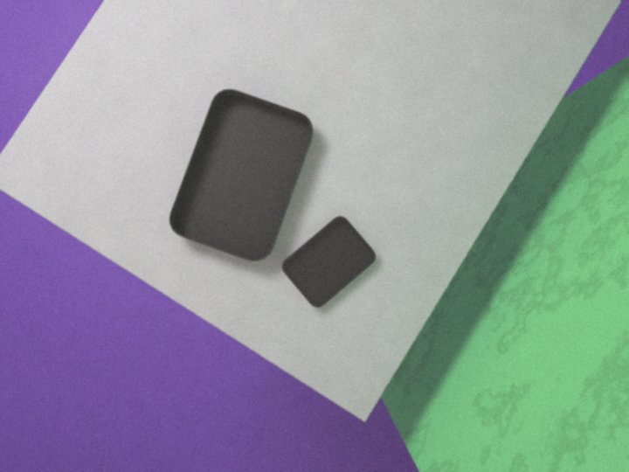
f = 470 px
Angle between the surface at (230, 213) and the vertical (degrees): 90
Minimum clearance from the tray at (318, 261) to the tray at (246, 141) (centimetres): 3
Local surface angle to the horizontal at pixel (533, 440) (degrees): 90
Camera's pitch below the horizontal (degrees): 87
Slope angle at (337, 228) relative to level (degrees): 0
